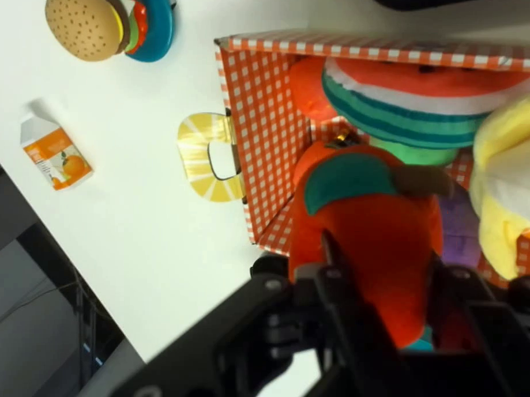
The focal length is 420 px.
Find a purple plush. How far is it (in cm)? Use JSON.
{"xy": [461, 223], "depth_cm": 28.2}
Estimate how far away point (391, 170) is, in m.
0.176
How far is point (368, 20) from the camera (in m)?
0.315
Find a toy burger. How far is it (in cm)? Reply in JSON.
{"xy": [83, 27], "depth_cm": 35.1}
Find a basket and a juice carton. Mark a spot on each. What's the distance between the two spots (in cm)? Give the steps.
Basket: pixel (266, 108), depth ≈ 32.4 cm
Juice carton: pixel (56, 154), depth ≈ 56.1 cm
Offset across the image ≈ 29.2 cm
Depth offset = 56.1 - 32.4 = 23.7 cm
Distance = √(offset across the image² + depth offset²) = √(29.2² + 23.7²) = 37.6 cm
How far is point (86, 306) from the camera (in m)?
3.279
